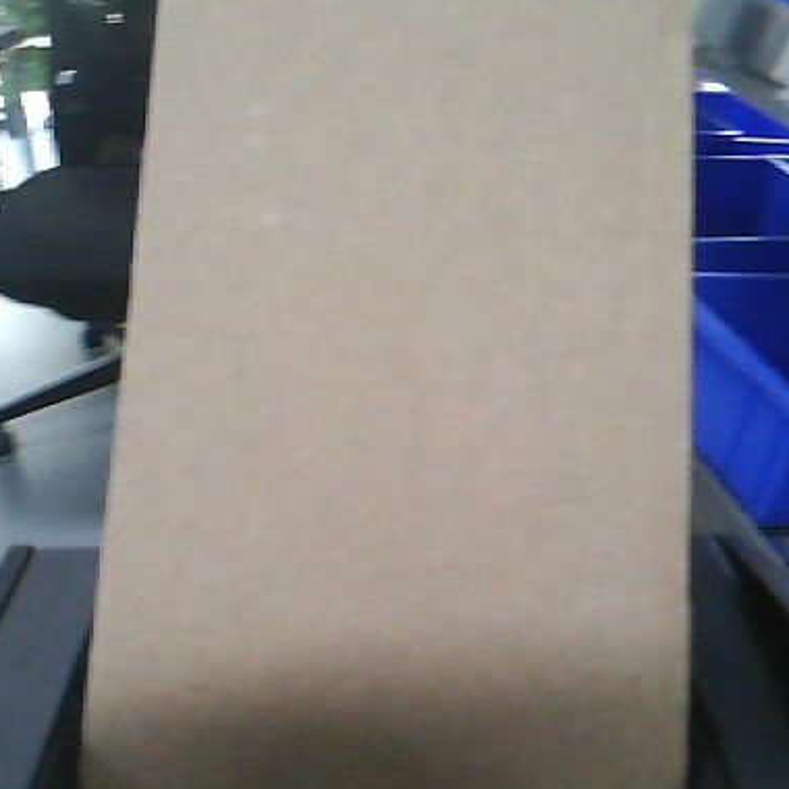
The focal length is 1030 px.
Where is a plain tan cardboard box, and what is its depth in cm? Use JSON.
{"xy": [401, 281], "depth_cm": 8.2}
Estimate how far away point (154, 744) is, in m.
0.077
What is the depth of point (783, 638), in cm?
8.7
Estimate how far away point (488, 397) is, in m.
0.081
